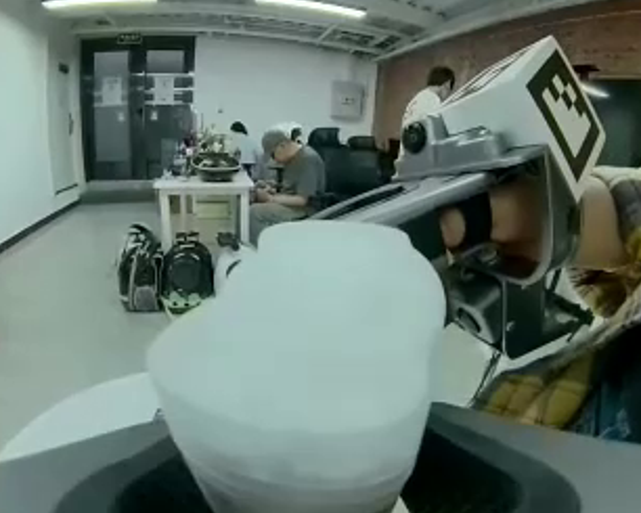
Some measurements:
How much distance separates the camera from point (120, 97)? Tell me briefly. 4.21 metres or so.
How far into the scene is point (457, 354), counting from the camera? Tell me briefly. Close to 1.74 metres.
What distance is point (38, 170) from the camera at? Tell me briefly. Close to 2.93 metres.
